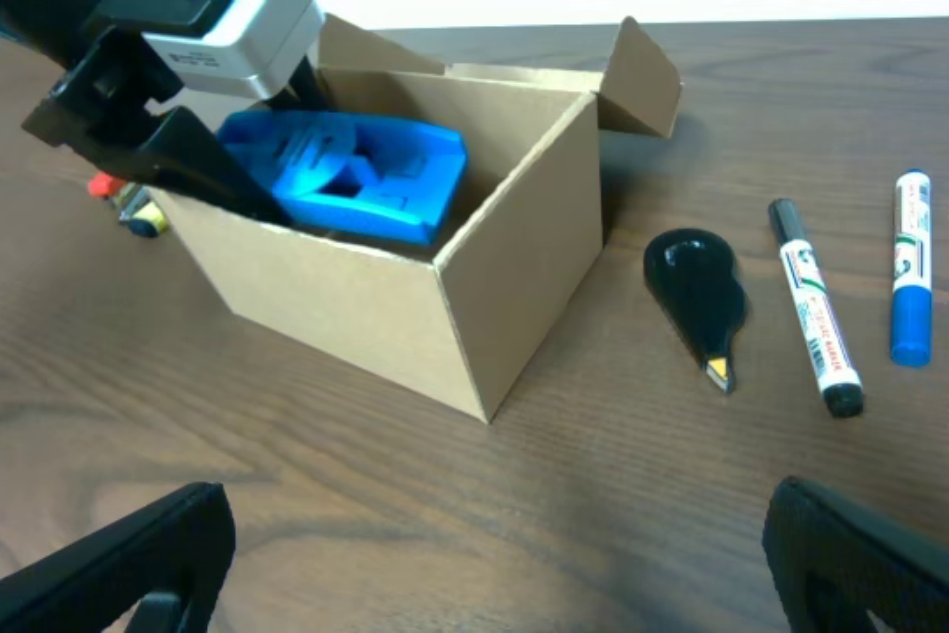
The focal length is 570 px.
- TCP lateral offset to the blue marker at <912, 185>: 23 cm to the right
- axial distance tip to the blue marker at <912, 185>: 24 cm
